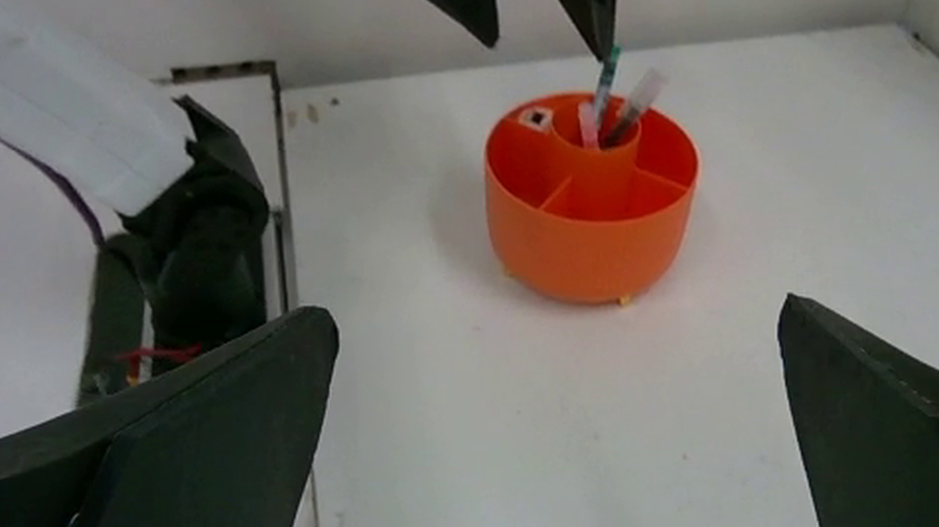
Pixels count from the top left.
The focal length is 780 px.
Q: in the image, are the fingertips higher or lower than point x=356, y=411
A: In the image, the fingertips appear higher than point x=356, y=411.
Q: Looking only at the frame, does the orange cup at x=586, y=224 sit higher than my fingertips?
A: Yes.
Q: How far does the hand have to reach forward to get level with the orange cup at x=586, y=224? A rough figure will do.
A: About 0.23 m along the axis.
